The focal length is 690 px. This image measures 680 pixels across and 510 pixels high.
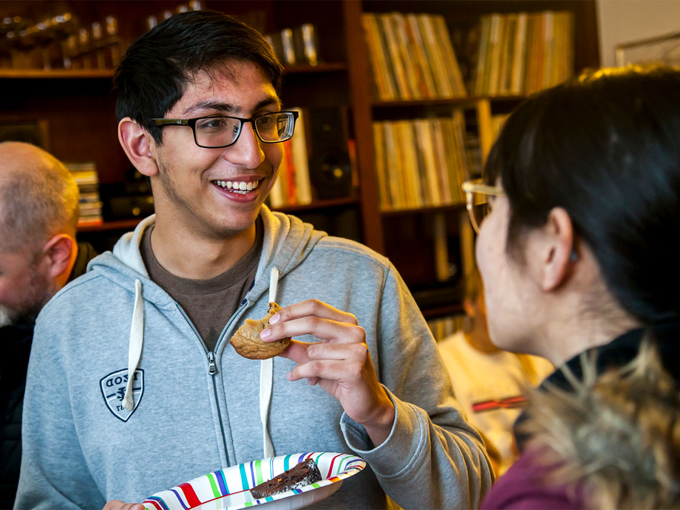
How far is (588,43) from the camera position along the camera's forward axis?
3611 mm

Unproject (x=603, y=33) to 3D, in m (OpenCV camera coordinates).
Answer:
(1.30, -1.09, 3.42)

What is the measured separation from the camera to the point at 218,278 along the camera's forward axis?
1.42 metres

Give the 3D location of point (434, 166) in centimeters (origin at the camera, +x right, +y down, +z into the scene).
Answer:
(47, -44, 346)

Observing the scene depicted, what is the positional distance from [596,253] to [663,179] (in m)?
0.10

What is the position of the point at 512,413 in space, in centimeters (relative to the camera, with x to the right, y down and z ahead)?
(56, 51, 224)

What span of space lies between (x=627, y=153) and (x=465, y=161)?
288 cm

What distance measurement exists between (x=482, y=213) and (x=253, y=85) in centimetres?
62

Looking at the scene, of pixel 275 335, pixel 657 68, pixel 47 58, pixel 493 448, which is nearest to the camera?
pixel 657 68

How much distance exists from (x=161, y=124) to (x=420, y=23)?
2344mm

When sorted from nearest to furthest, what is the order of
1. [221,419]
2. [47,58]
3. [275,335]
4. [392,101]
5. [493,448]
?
[275,335] → [221,419] → [493,448] → [47,58] → [392,101]

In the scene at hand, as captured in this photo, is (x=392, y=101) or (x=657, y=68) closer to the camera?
(x=657, y=68)

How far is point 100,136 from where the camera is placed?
3.18 m

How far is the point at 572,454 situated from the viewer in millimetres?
636

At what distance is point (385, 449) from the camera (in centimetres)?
114

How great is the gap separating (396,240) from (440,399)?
2.43 m

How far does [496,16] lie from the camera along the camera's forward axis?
354 centimetres

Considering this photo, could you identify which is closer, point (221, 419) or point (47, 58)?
point (221, 419)

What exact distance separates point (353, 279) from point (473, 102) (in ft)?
7.81

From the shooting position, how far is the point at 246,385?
132cm

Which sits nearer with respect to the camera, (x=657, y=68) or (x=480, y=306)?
(x=657, y=68)

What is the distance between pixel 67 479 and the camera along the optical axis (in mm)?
1407

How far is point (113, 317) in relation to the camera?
4.60 ft
